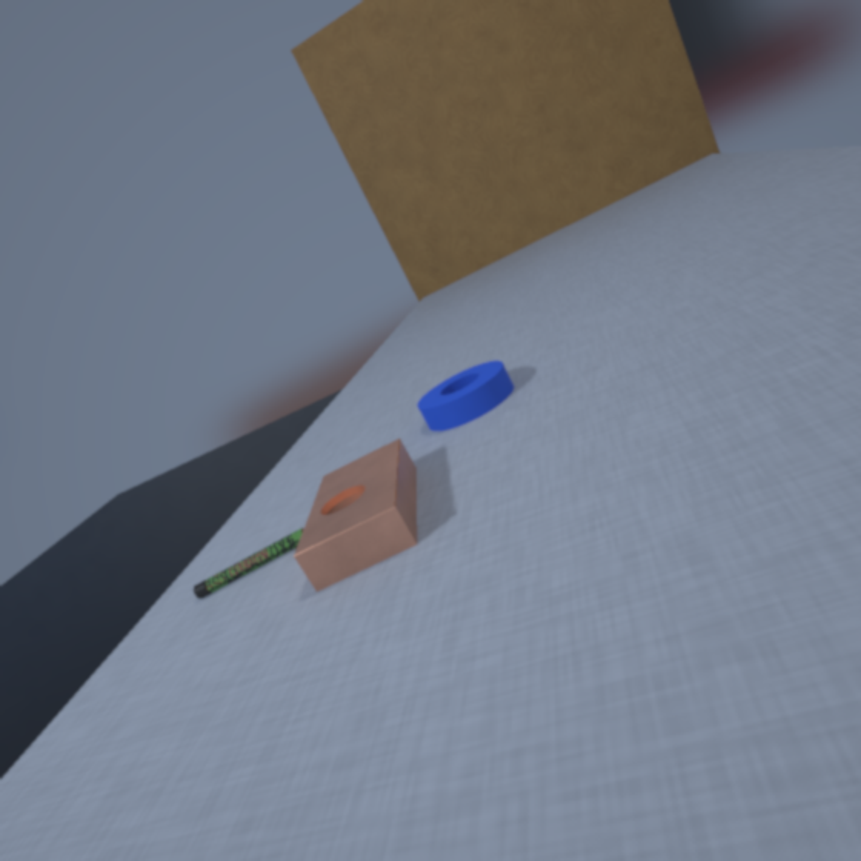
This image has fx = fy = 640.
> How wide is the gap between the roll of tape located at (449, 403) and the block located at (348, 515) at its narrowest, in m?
Approx. 0.051 meters
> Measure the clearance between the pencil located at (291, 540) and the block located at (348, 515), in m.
Approx. 0.005 meters
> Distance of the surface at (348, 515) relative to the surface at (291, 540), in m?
Approx. 0.075 meters
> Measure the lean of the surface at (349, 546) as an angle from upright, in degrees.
Approx. 0°
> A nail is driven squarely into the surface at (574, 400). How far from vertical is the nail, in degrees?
Approx. 0°
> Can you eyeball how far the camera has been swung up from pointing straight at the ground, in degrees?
Approx. 74°
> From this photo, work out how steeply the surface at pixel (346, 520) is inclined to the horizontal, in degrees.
Approx. 0°
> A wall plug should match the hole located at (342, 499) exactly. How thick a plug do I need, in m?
Approx. 0.028 meters
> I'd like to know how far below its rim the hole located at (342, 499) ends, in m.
Approx. 0.004 meters
